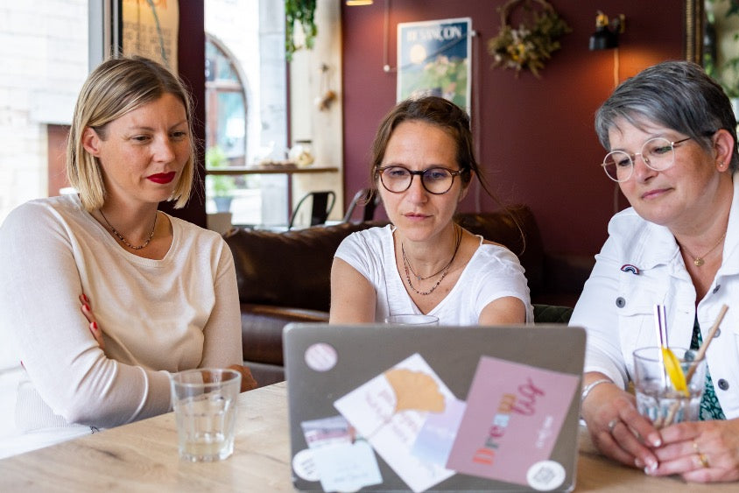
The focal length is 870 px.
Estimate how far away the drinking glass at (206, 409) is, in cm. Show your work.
Opposite edges: (204, 368), (204, 462)
Actual size ≈ 13.0 cm
Apparent size = 462 − 368 = 94 px
Depth = focal length × actual size ÷ apparent size = 870 × 13.0 ÷ 94 = 120.3 cm
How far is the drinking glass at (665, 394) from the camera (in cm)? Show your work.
Opposite edges: (658, 347), (658, 429)
Actual size ≈ 11.3 cm
Apparent size = 429 − 347 = 82 px
Depth = focal length × actual size ÷ apparent size = 870 × 11.3 ÷ 82 = 119.9 cm
